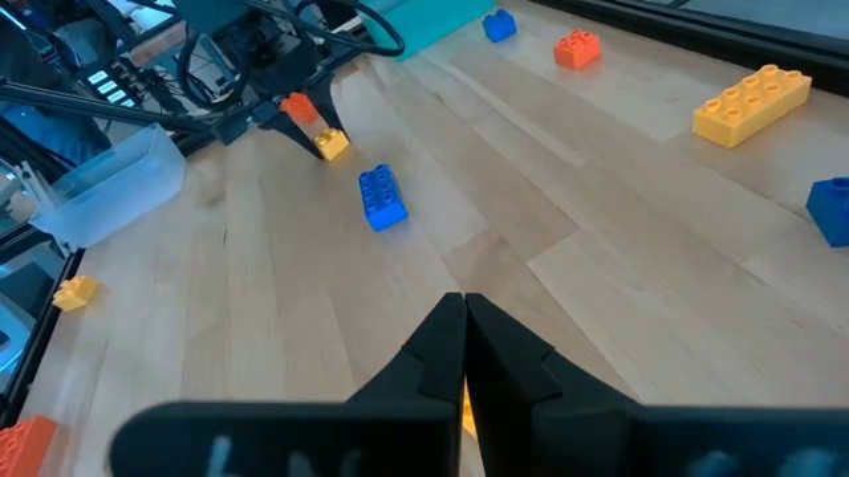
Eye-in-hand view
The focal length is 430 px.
- What horizontal direction, left or right, takes the blue brick near x=499, y=24 to the yellow block near x=771, y=92 in this picture?
- Right.
- For the orange-red block near x=579, y=47 to end up at the blue block near x=385, y=210, does it shift right or left?
- Left.
- So to get the yellow block near x=771, y=92 to the blue brick near x=499, y=24, are we moving it closer to the camera or farther from the camera?
- Farther.
